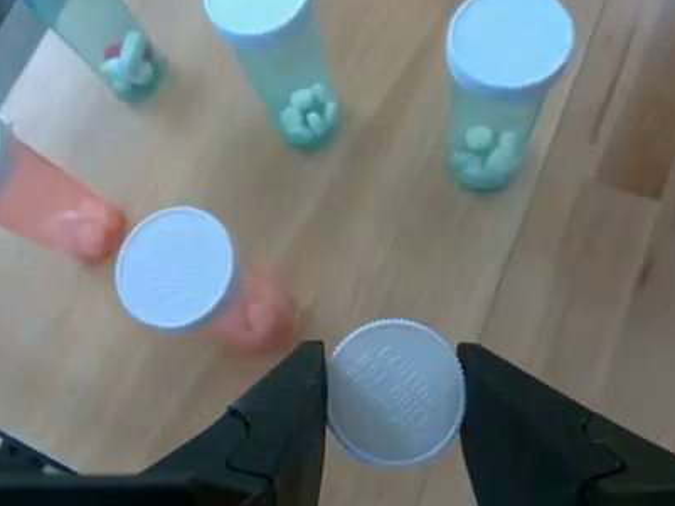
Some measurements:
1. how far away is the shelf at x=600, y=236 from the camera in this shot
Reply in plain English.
In camera coordinates, the shelf at x=600, y=236 has a depth of 30.3 centimetres.
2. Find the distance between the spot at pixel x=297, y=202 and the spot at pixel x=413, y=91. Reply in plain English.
The actual distance between the spot at pixel x=297, y=202 and the spot at pixel x=413, y=91 is close to 5.4 centimetres.
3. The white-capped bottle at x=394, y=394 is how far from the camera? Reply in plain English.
Along the camera's viewing axis, the white-capped bottle at x=394, y=394 is 9.7 centimetres out.
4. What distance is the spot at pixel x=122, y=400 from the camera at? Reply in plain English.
The estimated depth of the spot at pixel x=122, y=400 from the camera is 17.0 centimetres.
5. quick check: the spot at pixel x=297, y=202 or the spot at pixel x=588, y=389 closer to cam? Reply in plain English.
Out of the spot at pixel x=297, y=202 and the spot at pixel x=588, y=389, closest to the camera is the spot at pixel x=297, y=202.
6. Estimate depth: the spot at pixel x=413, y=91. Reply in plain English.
Judging by eye, the spot at pixel x=413, y=91 is 18.3 centimetres from the camera.
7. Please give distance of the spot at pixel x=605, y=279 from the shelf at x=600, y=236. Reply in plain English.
The straight-line distance between the spot at pixel x=605, y=279 and the shelf at x=600, y=236 is 2.5 centimetres.
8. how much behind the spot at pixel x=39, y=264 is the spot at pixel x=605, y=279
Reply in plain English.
The additional distance from the camera to the spot at pixel x=605, y=279, beyond the spot at pixel x=39, y=264, is 10.5 centimetres.
